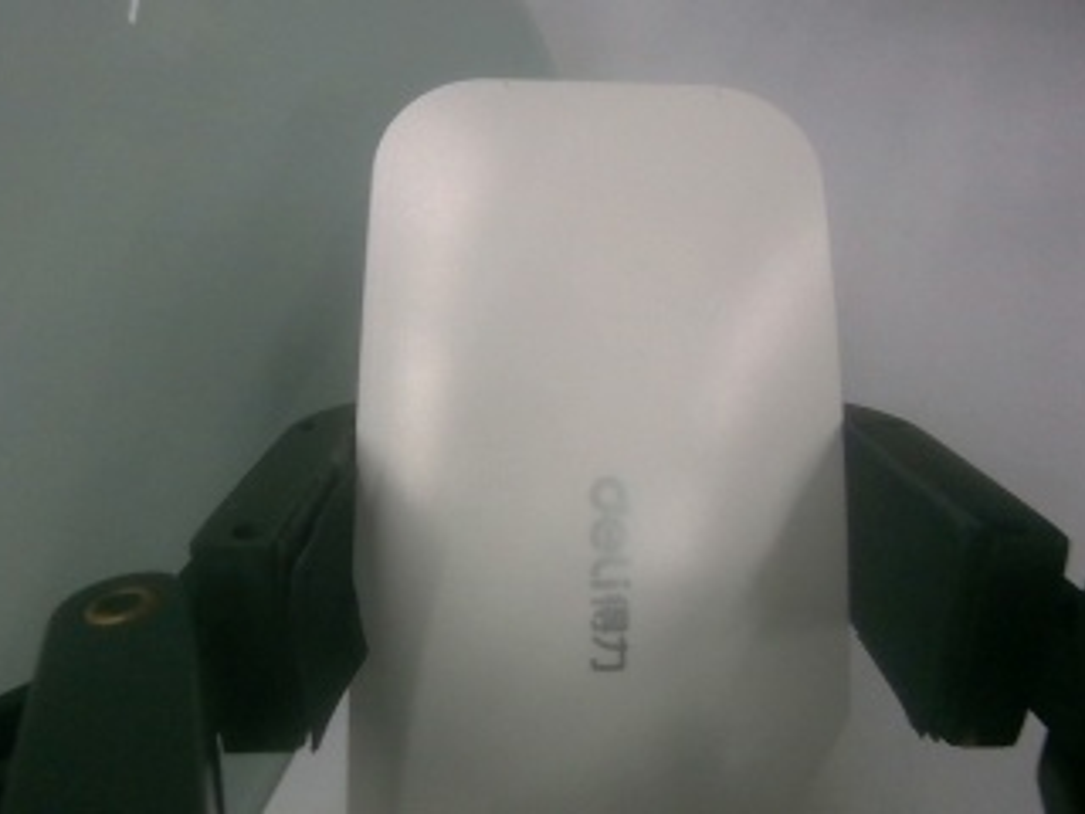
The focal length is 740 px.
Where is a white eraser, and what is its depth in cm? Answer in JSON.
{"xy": [605, 513], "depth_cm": 8.3}
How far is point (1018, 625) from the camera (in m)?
0.066
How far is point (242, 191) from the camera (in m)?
0.135
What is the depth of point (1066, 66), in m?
0.245
